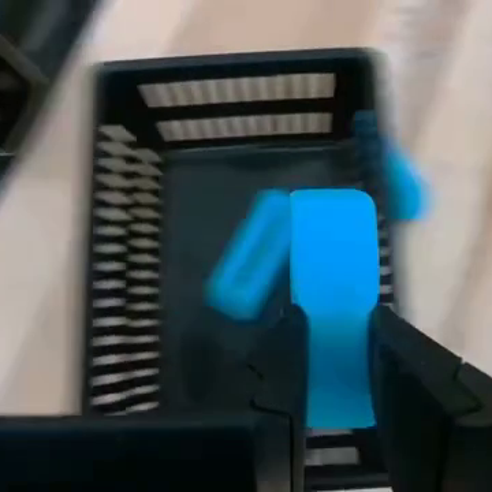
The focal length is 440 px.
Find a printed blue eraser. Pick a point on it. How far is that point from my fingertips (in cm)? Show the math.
Where the fingertips would meet: pixel (334, 323), depth: about 10.9 cm
Printed blue eraser: pixel (334, 217), depth: about 9.4 cm
Forward = object depth - fingertip depth = 9.4 - 10.9 = -1.5 cm
Right of the fingertips: about -0.1 cm
Down from the fingertips: about -2.5 cm
Total distance = sqrt(forward^2 + right^2 + down^2) = sqrt((-1.5)^2 + (-0.1)^2 + (-2.5)^2) = 2.9 cm
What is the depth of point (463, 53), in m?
0.224
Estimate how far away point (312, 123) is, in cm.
20.5
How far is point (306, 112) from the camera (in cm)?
19.7
